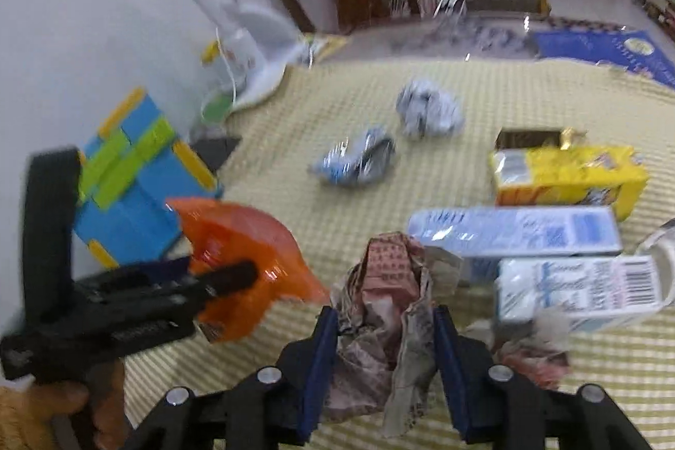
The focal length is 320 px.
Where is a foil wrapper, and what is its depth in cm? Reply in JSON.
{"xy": [354, 157], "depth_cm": 29.5}
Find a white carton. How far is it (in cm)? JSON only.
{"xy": [578, 293], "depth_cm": 15.8}
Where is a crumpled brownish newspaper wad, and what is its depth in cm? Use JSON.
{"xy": [388, 319], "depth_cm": 11.4}
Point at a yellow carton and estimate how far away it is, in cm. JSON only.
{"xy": [567, 175], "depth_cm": 19.6}
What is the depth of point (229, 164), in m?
0.39
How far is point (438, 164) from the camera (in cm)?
30.8
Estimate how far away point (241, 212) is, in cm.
17.8
